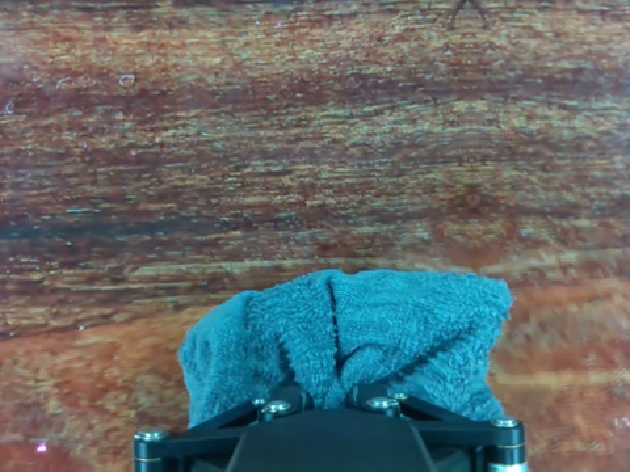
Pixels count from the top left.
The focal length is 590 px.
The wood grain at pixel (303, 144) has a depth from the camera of 12.8in.
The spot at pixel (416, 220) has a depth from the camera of 12.8in.
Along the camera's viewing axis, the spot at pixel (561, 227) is 12.8in out.
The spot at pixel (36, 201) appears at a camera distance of 12.7in.
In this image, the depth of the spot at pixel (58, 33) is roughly 12.9in.
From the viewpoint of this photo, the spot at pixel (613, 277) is 12.8in away.
